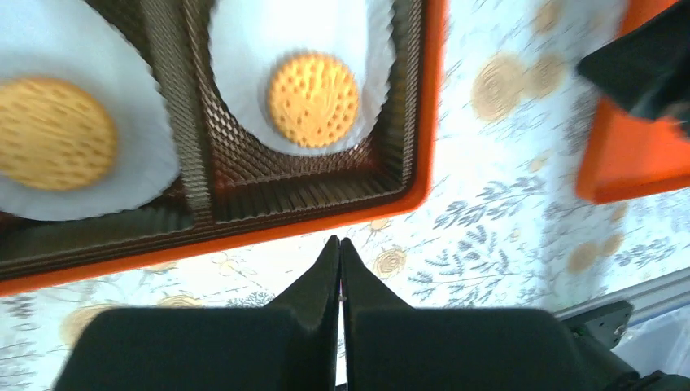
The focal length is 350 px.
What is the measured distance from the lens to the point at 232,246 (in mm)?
152

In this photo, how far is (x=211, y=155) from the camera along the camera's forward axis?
17.4 centimetres

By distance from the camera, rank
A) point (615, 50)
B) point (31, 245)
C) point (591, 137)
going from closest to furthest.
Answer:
point (31, 245)
point (615, 50)
point (591, 137)

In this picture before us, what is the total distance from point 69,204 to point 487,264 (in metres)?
0.29

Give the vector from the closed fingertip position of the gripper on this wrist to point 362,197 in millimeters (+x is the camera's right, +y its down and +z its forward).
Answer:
(10, -20, 30)

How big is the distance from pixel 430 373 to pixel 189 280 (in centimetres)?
21.3

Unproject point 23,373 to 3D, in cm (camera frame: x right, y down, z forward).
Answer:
(-18.6, 10.0, 20.0)

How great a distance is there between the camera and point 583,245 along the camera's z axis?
13.46 inches

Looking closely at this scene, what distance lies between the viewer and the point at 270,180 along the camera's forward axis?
7.72 inches

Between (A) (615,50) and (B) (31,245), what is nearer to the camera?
(B) (31,245)

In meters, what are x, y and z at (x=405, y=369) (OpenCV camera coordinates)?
(0.005, 0.015, 0.030)

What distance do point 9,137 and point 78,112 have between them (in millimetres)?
27

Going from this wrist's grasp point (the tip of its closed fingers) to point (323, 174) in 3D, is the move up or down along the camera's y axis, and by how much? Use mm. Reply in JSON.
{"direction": "up", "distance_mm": 33}

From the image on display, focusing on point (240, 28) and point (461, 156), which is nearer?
point (240, 28)

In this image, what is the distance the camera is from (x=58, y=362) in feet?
0.67

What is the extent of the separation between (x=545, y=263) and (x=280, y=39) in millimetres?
307

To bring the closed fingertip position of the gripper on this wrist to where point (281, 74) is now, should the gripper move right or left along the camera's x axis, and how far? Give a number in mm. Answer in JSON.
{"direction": "left", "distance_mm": 30}

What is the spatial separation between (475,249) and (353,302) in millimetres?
235

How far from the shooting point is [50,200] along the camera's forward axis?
15.5cm

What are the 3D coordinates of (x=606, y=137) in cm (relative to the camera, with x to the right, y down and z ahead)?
(20.9, -5.0, 27.9)

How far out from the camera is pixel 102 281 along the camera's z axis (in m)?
0.20

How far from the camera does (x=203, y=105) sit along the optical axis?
0.17 m

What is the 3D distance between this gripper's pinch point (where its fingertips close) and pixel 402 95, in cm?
7.8

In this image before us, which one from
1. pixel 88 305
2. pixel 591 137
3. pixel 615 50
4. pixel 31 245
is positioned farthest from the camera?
pixel 591 137

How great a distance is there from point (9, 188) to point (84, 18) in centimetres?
8.0

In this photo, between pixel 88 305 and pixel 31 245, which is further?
pixel 88 305

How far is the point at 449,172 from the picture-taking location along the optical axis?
0.25m
